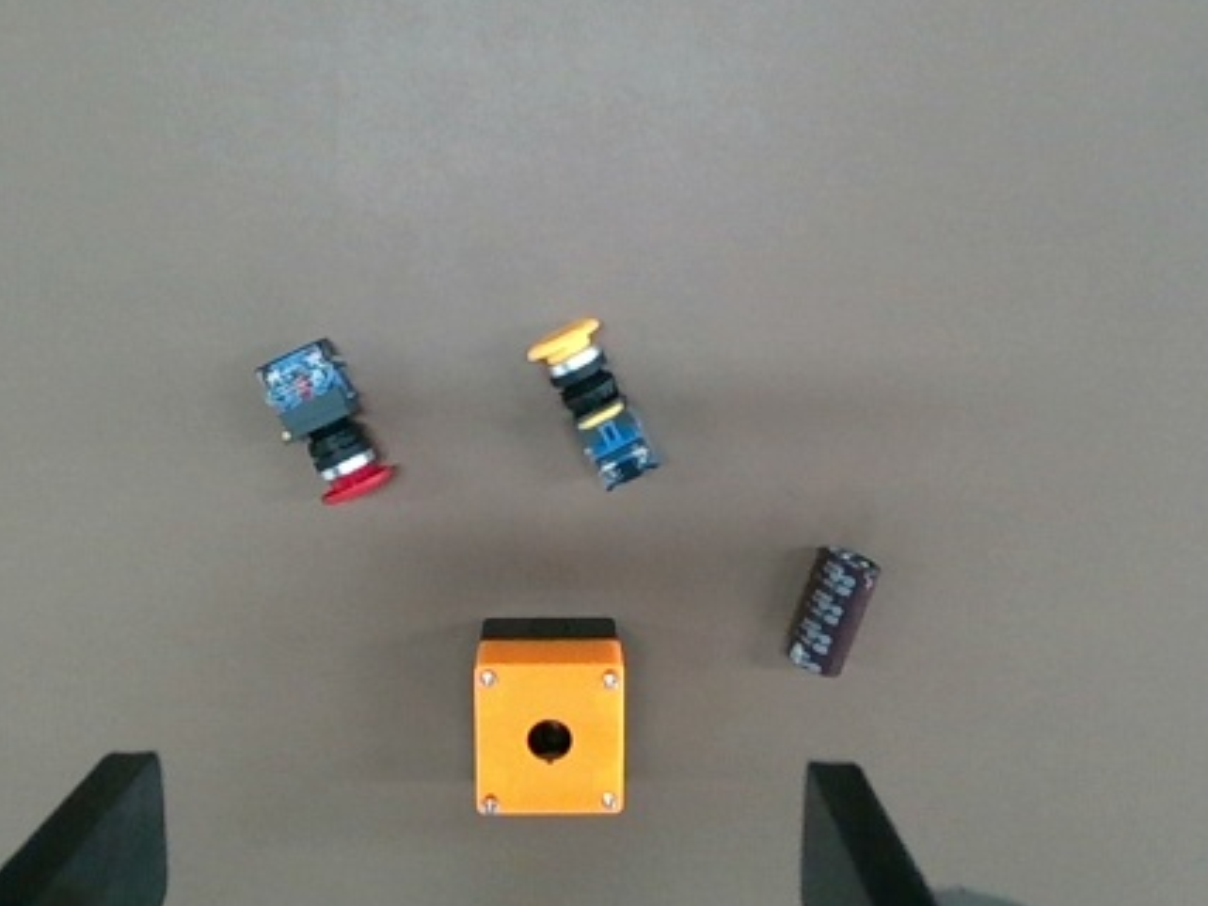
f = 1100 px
Edge to edge, the orange box spans 3 inches.
From where the picture was taken, the orange box is about 21 inches away.
